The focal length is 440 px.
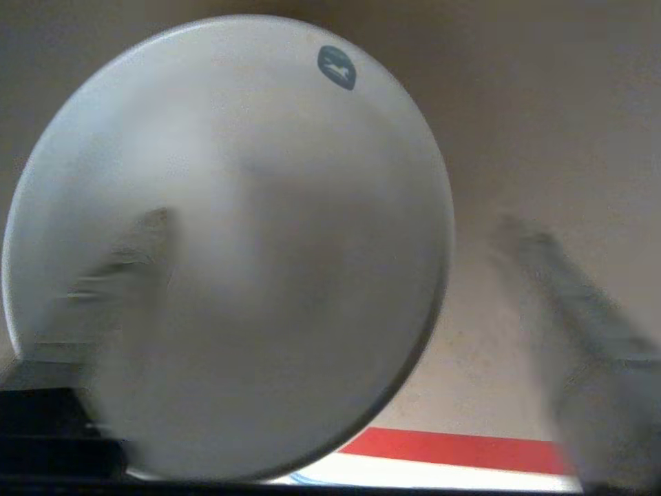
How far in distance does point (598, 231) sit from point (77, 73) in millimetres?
209

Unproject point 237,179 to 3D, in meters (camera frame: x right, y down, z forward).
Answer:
(-0.031, -0.023, 0.147)

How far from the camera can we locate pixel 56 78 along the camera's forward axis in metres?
0.18

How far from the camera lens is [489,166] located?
6.54 inches

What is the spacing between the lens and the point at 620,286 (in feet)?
0.49

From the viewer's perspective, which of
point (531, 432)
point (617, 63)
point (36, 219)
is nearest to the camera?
point (36, 219)

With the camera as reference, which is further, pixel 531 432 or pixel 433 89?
pixel 433 89

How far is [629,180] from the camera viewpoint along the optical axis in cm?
15.7

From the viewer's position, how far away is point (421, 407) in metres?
0.15

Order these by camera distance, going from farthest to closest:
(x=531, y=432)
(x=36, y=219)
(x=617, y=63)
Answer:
(x=617, y=63)
(x=531, y=432)
(x=36, y=219)

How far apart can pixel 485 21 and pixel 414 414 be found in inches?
5.75

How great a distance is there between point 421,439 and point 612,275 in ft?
0.27

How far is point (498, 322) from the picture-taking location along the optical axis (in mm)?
155

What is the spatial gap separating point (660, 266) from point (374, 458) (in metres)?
0.11

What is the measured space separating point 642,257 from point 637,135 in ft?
0.14

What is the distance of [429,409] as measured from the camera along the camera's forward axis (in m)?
0.15

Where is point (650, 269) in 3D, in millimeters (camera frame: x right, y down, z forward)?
(104, 7, 150)

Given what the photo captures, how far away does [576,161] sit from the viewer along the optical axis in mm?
161

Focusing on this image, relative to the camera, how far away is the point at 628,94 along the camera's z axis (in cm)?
16.3

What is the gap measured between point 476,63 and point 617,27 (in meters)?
0.05

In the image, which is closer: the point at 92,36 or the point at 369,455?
the point at 369,455

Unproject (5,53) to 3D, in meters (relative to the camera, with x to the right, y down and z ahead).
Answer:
(-0.142, -0.085, 0.184)
